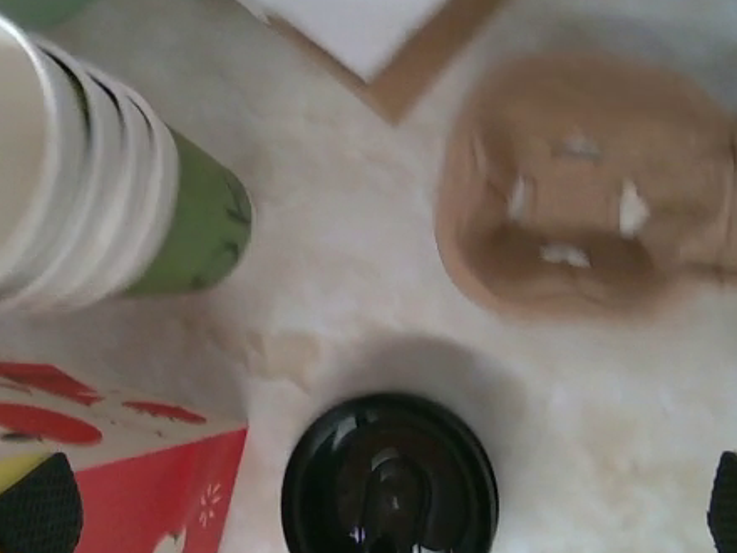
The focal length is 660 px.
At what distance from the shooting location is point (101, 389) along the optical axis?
1.051ft

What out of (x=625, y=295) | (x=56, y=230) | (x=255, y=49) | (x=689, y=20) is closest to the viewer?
(x=56, y=230)

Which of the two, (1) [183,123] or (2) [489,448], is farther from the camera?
(1) [183,123]

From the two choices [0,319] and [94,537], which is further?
[0,319]

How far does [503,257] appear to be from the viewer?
0.902 ft

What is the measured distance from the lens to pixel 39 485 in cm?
8.8

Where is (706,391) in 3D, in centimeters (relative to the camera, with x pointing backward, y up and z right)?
(-27.1, -4.8, 14.1)

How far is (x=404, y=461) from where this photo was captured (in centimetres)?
27.7

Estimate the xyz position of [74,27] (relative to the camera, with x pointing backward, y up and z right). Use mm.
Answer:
(-370, 141, -167)

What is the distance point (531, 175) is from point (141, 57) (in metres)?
0.220

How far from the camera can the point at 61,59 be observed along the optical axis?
187mm

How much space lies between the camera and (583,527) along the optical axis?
0.280 metres

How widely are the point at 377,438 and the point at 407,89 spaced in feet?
0.507

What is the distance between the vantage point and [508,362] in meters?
0.293

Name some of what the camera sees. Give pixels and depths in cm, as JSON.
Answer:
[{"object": "cardboard carrier", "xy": [660, 198], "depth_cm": 27.3}]

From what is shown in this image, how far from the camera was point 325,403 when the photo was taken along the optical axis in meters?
0.314

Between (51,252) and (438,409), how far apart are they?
160mm

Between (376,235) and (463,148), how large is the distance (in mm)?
75
